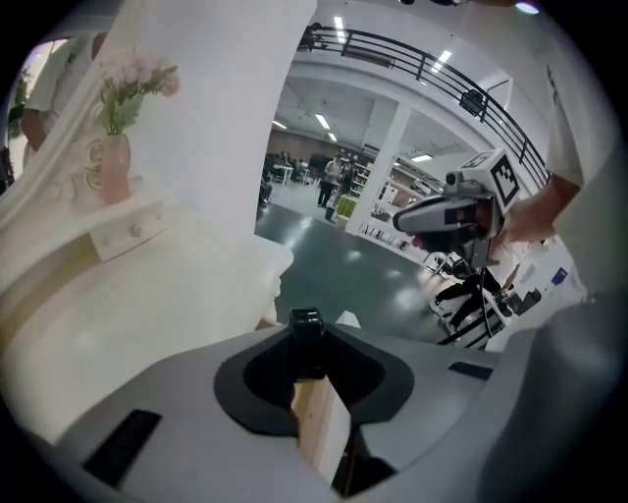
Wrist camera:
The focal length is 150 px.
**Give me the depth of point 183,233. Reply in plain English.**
In camera coordinates, point 183,233 has a depth of 273 millimetres.

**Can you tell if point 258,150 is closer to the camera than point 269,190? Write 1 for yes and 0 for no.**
1

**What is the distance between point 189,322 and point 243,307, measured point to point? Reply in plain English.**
The straight-line distance between point 189,322 and point 243,307 is 77 millimetres.

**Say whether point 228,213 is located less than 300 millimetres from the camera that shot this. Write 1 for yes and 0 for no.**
0

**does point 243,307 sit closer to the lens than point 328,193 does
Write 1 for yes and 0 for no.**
1

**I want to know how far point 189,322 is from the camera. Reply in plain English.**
Point 189,322 is at a depth of 149 millimetres.

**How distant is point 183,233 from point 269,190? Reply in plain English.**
The estimated distance from point 183,233 to point 269,190 is 3018 millimetres.

